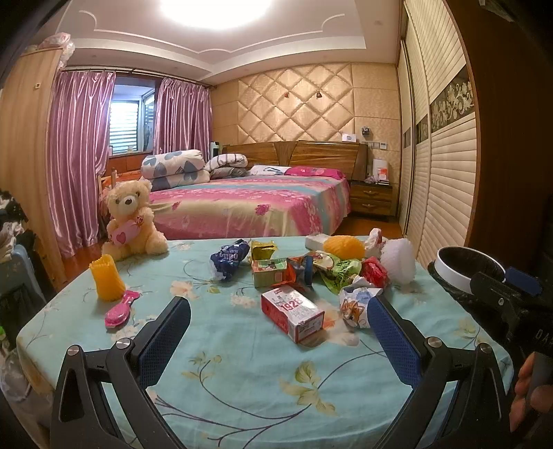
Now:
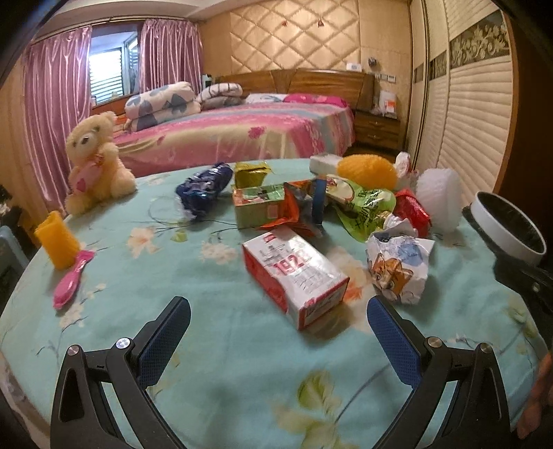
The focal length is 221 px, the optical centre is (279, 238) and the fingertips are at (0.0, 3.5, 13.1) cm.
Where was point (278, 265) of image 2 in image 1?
[283, 306]
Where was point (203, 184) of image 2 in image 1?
[230, 255]
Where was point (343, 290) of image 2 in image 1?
[321, 320]
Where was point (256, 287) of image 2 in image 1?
[269, 321]
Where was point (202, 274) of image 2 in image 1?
[233, 313]
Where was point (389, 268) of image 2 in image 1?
[350, 306]
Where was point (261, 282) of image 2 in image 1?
[272, 318]
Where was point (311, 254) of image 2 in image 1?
[303, 300]
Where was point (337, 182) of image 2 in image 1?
[323, 256]
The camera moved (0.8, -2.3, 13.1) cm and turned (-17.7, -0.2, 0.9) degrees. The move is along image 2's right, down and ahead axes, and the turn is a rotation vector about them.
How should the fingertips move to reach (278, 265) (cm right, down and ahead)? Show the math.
Match in image 1: (283, 306)
Lens distortion: too large to triangulate
Depth: about 17.1 cm
Right of the camera = (x - centre x) * depth / focal length = (278 - 279) * 17.1 / 221 = -0.1 cm
Down from the camera = (y - centre y) * depth / focal length = (265 - 238) * 17.1 / 221 = 2.1 cm
Offset = (right, down, depth) - fingertips = (-0.1, 2.1, 17.1) - (0.0, 3.5, 13.1) = (-0.1, -1.4, 4.0) cm
Between the fingers? no
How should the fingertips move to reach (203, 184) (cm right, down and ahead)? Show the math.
Match in image 1: (230, 255)
Lens distortion: too large to triangulate
Depth: about 27.6 cm
Right of the camera: about -10.1 cm
Down from the camera: about -7.2 cm
Offset = (right, down, depth) - fingertips = (-10.1, -7.2, 27.6) - (0.0, 3.5, 13.1) = (-10.1, -10.7, 14.5) cm
Between the fingers? no
